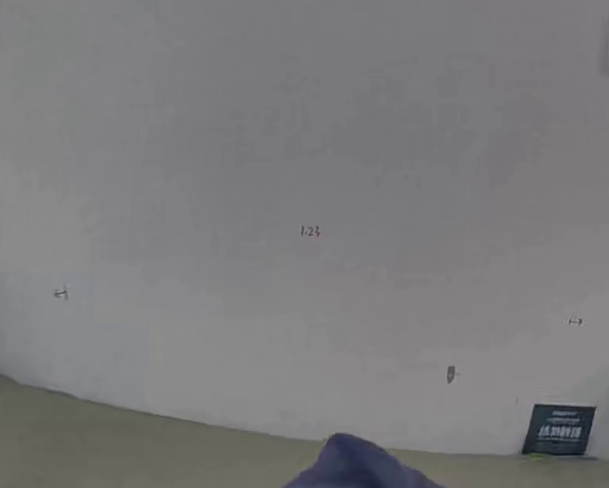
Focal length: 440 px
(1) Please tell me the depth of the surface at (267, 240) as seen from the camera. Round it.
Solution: About 92 centimetres from the camera.
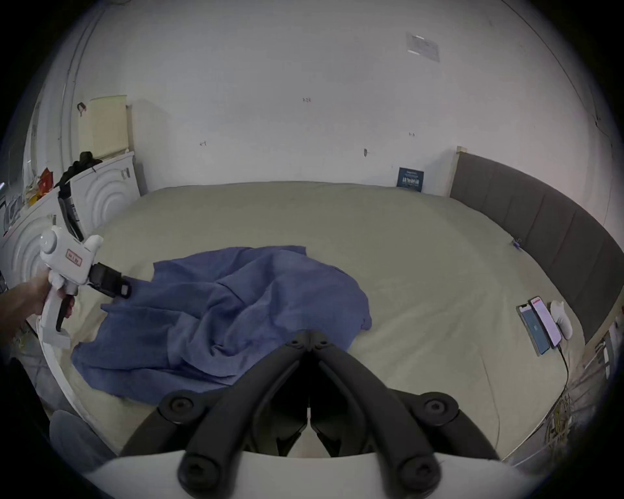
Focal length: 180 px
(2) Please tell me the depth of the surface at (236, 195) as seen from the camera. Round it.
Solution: About 75 centimetres from the camera.
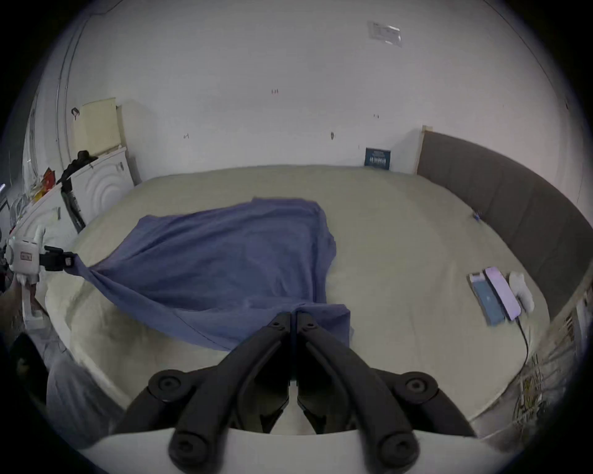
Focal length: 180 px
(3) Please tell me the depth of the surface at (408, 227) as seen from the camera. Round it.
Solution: About 43 centimetres from the camera.
